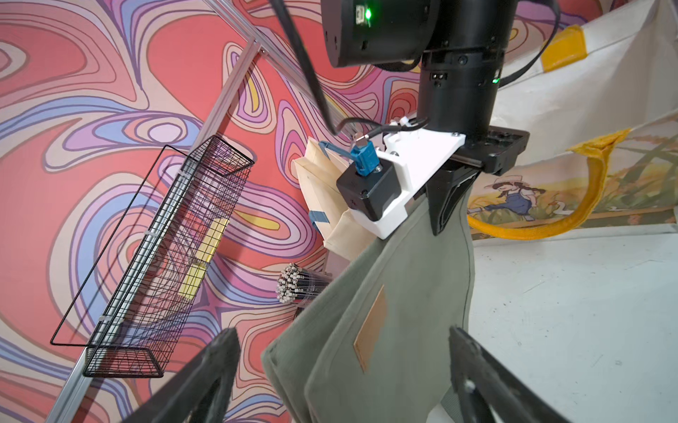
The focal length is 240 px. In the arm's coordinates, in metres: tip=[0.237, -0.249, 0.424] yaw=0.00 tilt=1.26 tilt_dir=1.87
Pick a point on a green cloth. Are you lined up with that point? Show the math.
Green cloth: pixel (420, 265)
Spot straight below the gripper: (540, 387)
Gap right in the image ≈ -0.010 m
Gap up in the image ≈ 0.074 m
Image right, in the arm's axes = (cos(yaw), sin(yaw)) = (cos(0.00), sin(0.00)) = (1.000, 0.000)
Image up, in the arm's axes = (-sin(yaw), cos(yaw)) = (0.000, 1.000)
Move = gap right · image right + gap up · image up = -0.010 · (1.000, 0.000) + 0.074 · (0.000, 1.000) = (-0.010, 0.074) m
Goal = tip + move = (0.237, -0.249) + (-0.010, 0.074) = (0.227, -0.175) m
Length of the move = √((-0.010)² + 0.074²) = 0.075 m
Lined up (within 0.02 m)? 0.075 ≥ 0.02, so no
